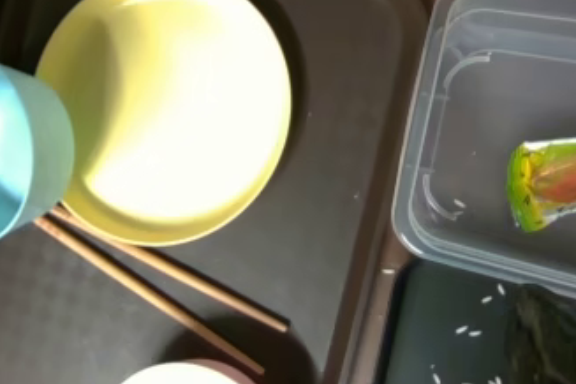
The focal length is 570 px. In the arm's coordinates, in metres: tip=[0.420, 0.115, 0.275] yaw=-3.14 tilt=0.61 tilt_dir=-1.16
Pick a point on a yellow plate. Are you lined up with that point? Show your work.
Yellow plate: pixel (164, 71)
Going straight down, the gripper lands at: (336, 231)
Offset right in the image ≈ -0.116 m
Offset up in the image ≈ 0.108 m
Image right, in the arm's axes = (cos(yaw), sin(yaw)) = (cos(-3.14), sin(-3.14)) = (-1.000, -0.002)
Image up, in the arm's axes = (-sin(yaw), cos(yaw)) = (0.002, -1.000)
Move = offset right × image right + offset up × image up = -0.116 × (-1.000, -0.002) + 0.108 × (0.002, -1.000) = (0.116, -0.108) m
Target = tip + move = (0.420, 0.115) + (0.116, -0.108) = (0.536, 0.007) m
Distance to move = √(0.116² + (-0.108)²) = 0.158 m
Lined up (within 0.02 m)? 0.158 ≥ 0.02, so no
